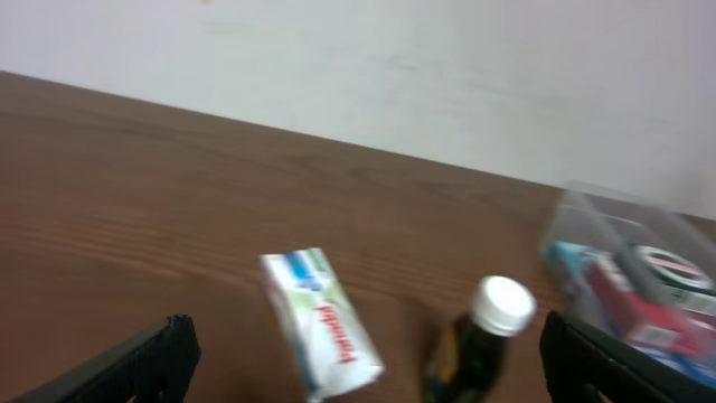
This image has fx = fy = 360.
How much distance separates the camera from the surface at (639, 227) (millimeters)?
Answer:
About 445 millimeters.
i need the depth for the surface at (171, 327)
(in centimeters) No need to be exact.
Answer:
Around 8 centimeters.
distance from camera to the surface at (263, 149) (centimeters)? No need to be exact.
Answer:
54 centimeters, roughly.
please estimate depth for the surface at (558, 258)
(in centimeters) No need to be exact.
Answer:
Approximately 42 centimeters.
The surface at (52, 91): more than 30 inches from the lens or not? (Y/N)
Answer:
N
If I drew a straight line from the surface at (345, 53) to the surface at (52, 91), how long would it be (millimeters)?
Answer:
Best guess: 442 millimeters.
